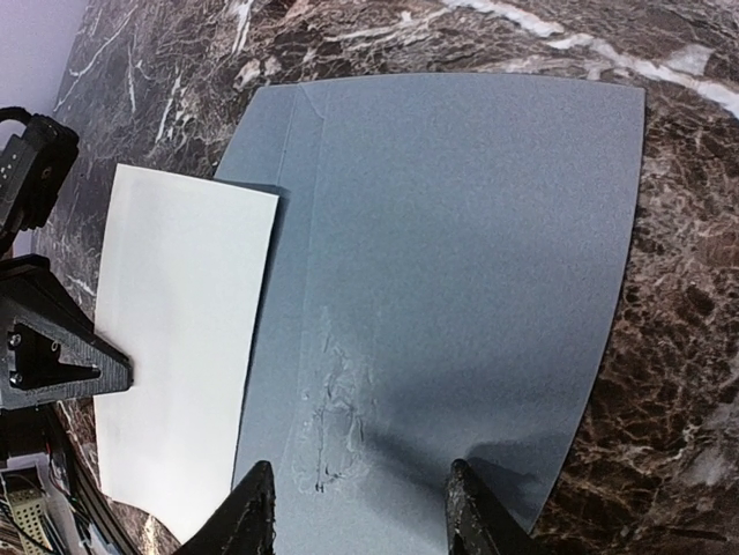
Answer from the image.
Find the distance between pixel column 129, row 142 and the camera.
Answer:
21cm
How far back is pixel column 260, row 439 relative to pixel column 268, row 518, as seen by the camera?
Answer:
5cm
closer one? pixel column 624, row 507 / pixel column 402, row 126
Answer:
Pixel column 624, row 507
Which is nearer to the camera, would you say: pixel column 213, row 93 or pixel column 423, row 282?
Answer:
Pixel column 423, row 282
What is the Euclidean distance between pixel column 129, row 142 and pixel column 213, row 93?
Answer:
10cm
